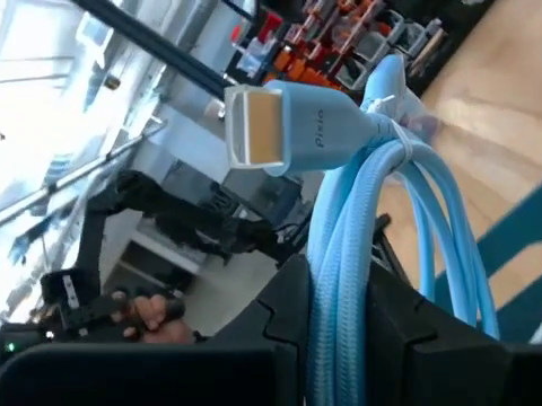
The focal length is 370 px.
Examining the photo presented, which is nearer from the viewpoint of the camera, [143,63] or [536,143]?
[536,143]

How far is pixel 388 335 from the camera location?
0.07 meters

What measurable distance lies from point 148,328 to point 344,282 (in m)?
0.46

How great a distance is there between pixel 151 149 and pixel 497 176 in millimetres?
4633

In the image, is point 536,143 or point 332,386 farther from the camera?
point 536,143

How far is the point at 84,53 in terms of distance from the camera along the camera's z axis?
12.798ft

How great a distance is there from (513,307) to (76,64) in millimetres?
4612

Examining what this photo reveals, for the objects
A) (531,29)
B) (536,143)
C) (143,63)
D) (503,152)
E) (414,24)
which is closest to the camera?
(536,143)

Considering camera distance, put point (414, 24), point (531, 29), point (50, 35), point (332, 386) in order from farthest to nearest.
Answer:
1. point (50, 35)
2. point (414, 24)
3. point (531, 29)
4. point (332, 386)

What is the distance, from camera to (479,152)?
44.5 cm

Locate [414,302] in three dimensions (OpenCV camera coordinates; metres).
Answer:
(0.028, 0.020, 0.070)

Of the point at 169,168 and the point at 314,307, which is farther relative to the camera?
the point at 169,168

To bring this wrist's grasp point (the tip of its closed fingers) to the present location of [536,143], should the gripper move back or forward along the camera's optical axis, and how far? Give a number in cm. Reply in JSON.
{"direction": "forward", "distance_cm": 25.6}

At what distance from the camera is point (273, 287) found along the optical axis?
80 millimetres

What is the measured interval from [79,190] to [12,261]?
1039 millimetres

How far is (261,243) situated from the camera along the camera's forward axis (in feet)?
2.90

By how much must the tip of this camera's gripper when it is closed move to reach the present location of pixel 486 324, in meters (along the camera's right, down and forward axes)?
(0.061, 0.024, 0.018)

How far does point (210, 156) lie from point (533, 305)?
4.62m

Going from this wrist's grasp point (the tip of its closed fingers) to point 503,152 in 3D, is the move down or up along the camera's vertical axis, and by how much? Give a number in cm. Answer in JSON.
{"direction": "up", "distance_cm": 7.7}

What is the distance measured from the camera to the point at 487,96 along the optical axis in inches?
19.42

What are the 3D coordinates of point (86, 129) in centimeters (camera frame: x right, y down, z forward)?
(-219.4, -88.0, 444.1)

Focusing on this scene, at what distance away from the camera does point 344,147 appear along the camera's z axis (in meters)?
0.09

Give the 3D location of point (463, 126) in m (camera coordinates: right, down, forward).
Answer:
(0.276, -0.109, 0.509)

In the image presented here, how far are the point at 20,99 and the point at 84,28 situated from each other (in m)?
0.94

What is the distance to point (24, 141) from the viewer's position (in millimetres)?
3676

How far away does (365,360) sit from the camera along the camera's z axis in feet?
0.25

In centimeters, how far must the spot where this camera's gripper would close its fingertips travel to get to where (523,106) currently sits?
43.6
